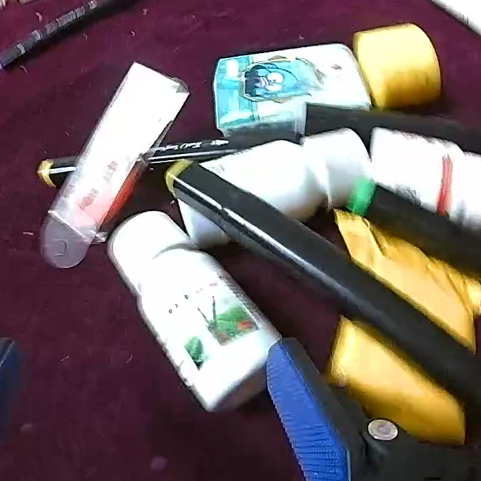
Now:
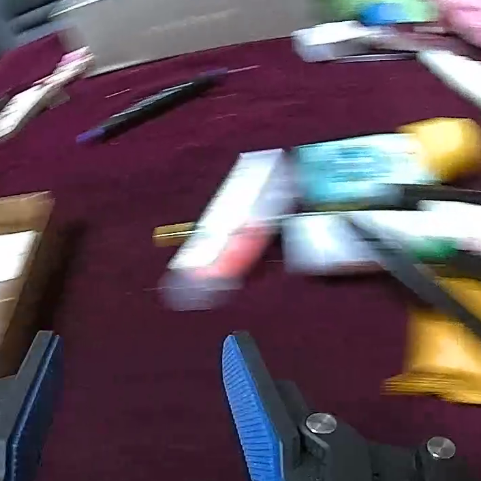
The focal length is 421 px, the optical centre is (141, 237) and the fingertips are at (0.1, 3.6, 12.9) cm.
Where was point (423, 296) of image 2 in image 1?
[315, 266]
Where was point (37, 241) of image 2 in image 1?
out of view
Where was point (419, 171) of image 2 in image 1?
[346, 90]
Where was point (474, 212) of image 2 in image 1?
[412, 145]
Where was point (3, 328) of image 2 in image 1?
out of view
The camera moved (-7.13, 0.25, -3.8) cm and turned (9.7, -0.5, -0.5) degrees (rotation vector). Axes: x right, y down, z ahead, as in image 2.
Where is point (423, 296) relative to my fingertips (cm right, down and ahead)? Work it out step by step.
In image 1: (315, 266)
Lens distortion: too large to triangulate
Depth by eye: about 15.6 cm
Right of the camera: about 12.7 cm
Down from the camera: about 2.6 cm
From the fingertips = (right, down, depth) - fingertips = (12.7, 2.6, 15.6) - (0.1, 3.6, 12.9) = (12.6, -1.0, 2.7) cm
Would the fingertips close on that exact spot? no
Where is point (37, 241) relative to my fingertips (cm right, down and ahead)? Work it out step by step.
In image 1: out of view, so can't triangulate
Depth by eye: about 28.9 cm
Right of the camera: about -7.3 cm
Down from the camera: about 0.3 cm
From the fingertips = (right, down, depth) - fingertips = (-7.3, 0.3, 28.9) - (0.1, 3.6, 12.9) = (-7.4, -3.3, 16.0) cm
Would the fingertips close on that exact spot? no
